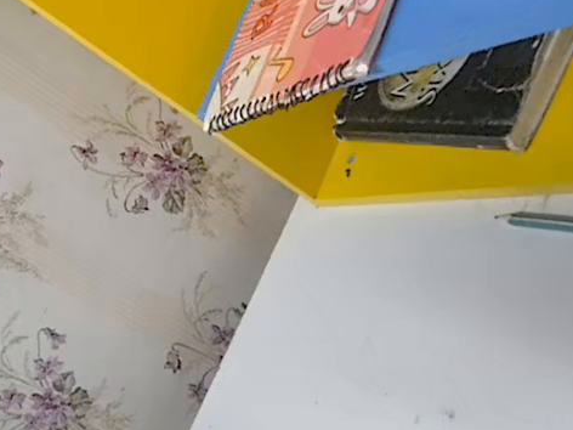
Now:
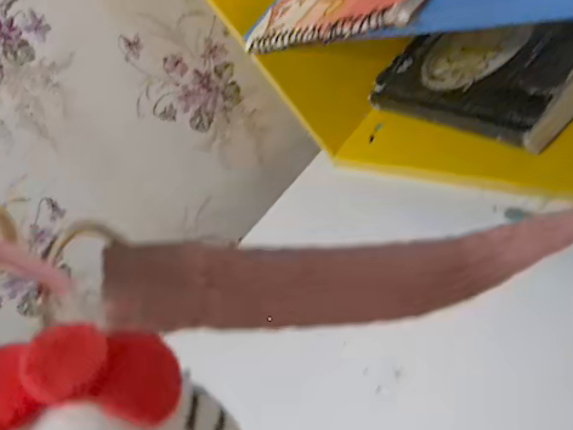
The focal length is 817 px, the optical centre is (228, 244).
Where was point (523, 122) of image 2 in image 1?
[500, 124]
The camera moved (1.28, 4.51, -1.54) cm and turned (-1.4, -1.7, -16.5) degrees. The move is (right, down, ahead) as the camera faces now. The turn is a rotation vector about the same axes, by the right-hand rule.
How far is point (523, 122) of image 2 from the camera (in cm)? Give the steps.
In image 1: (500, 124)
Lens distortion: small, but non-square pixels can throw off triangulation
Estimated depth ~ 53.4 cm
